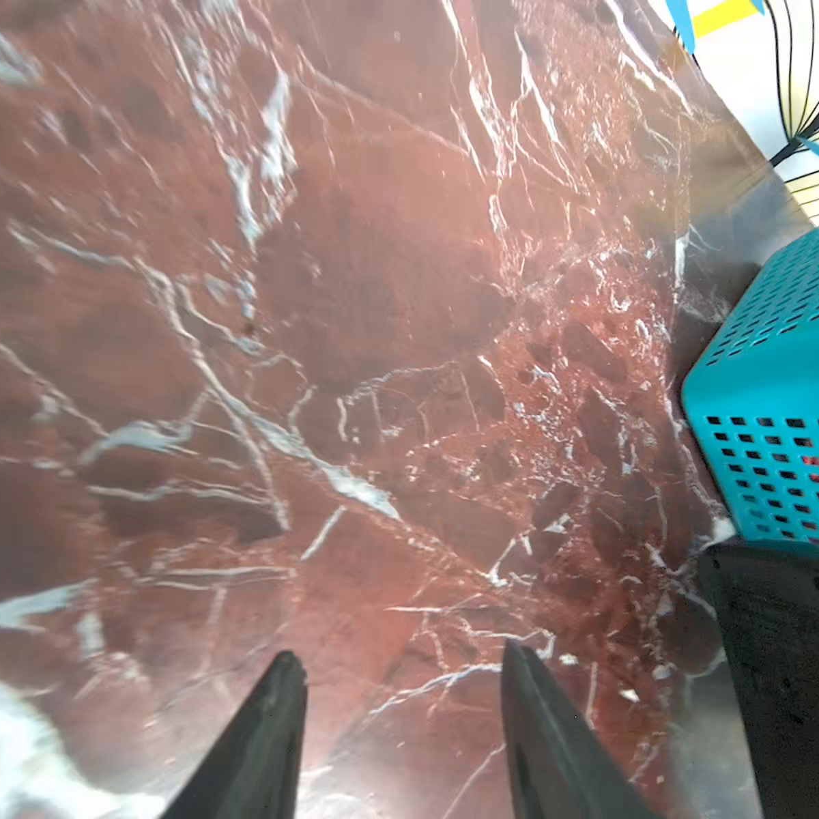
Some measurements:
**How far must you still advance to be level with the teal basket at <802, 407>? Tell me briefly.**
Looks like 13.1 cm.

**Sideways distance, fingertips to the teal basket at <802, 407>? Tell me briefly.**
18.9 cm right, roughly.

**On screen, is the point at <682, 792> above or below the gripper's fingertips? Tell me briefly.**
The point at <682, 792> appears below the gripper's fingertips in the shot.

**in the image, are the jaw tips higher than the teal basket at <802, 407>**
No.

